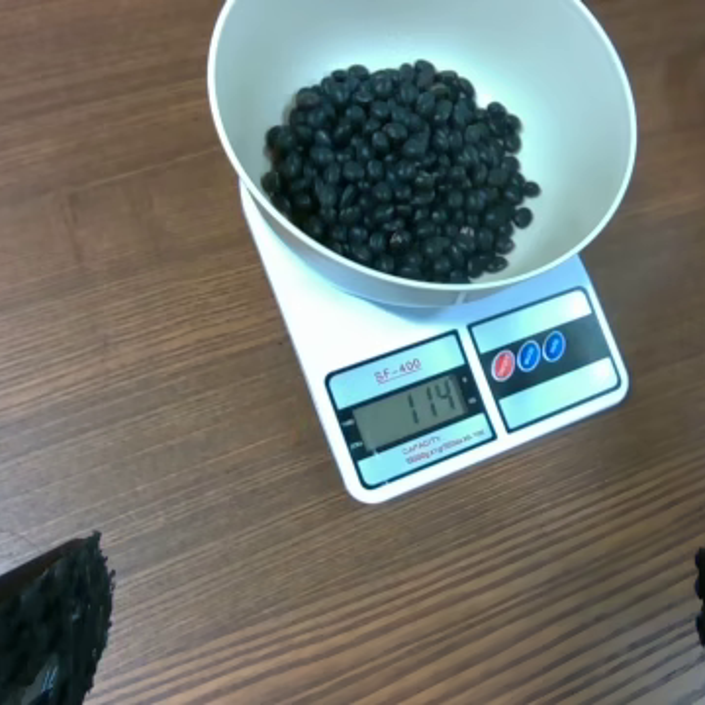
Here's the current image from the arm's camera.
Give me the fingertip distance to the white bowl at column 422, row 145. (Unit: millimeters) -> 227 mm.
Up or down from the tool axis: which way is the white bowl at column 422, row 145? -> Up.
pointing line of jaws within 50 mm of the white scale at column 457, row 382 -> No.
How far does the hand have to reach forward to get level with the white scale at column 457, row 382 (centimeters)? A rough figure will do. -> 19 cm.
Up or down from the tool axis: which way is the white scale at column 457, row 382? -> Down.
